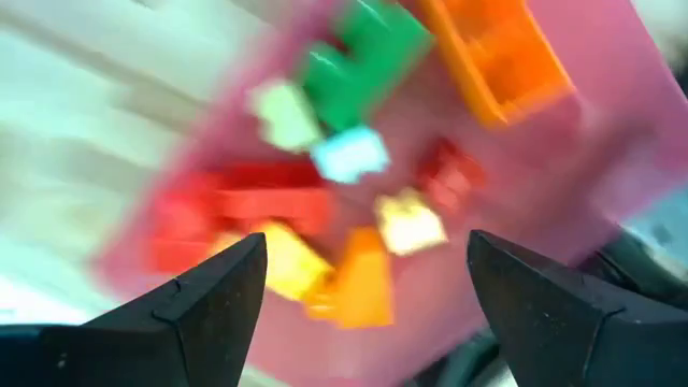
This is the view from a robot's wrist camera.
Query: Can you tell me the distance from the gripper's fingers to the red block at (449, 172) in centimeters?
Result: 10.1
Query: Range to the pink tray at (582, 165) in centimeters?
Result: 22.9
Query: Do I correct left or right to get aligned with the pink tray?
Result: right
